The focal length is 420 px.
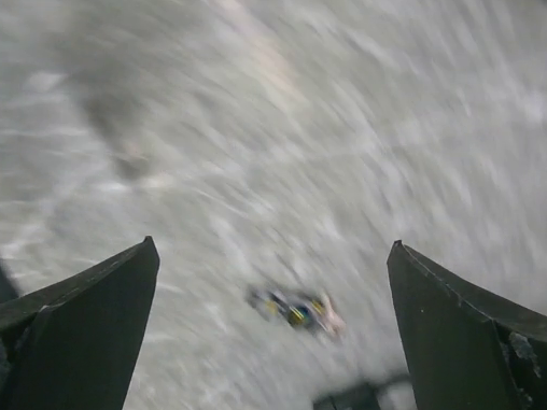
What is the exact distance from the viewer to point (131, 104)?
1.127 feet

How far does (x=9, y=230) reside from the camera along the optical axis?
354 mm

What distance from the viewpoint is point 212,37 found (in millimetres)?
337

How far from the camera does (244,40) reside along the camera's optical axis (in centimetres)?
33.5

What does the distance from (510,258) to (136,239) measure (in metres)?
0.30

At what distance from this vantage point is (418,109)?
12.95 inches

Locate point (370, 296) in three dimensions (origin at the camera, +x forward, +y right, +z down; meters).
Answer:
(0.337, 0.078, 0.073)

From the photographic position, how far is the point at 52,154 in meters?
0.35

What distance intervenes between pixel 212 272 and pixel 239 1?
0.22 meters

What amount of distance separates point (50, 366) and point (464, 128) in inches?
12.75

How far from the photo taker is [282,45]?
1.095 feet

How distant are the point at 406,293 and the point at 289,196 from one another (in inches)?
8.44

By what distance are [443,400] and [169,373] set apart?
297mm

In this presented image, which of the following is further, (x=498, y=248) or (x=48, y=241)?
(x=48, y=241)

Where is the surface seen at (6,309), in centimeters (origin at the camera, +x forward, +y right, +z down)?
(9.1, -5.7, 2.2)

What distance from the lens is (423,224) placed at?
0.33m

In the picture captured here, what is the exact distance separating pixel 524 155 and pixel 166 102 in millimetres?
288

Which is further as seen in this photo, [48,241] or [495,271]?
[48,241]

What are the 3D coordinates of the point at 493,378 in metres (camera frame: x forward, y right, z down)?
(0.073, 0.039, 0.031)

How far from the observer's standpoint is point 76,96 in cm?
34.6
